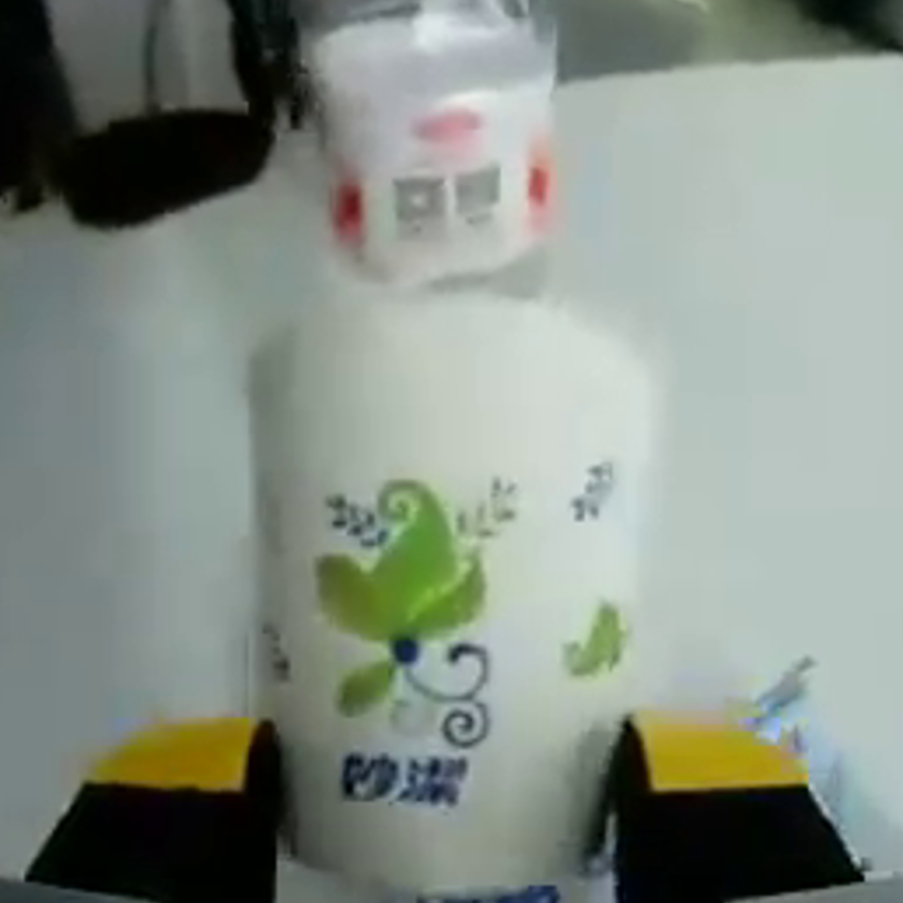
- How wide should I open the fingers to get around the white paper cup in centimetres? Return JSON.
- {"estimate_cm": 5.4}
